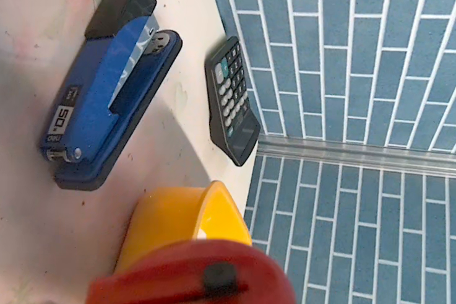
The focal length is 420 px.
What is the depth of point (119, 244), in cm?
36.0
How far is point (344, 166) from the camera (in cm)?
81.5
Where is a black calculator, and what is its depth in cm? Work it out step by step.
Location: (234, 122)
Edges: (216, 51), (243, 163)
Apparent size = sqrt((243 - 216)**2 + (163 - 51)**2) = 115 px
Actual size ~ 15.1 cm
Distance = focal length * actual size / apparent size = 420 * 15.1 / 115 = 55.1 cm
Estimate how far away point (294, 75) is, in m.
0.667
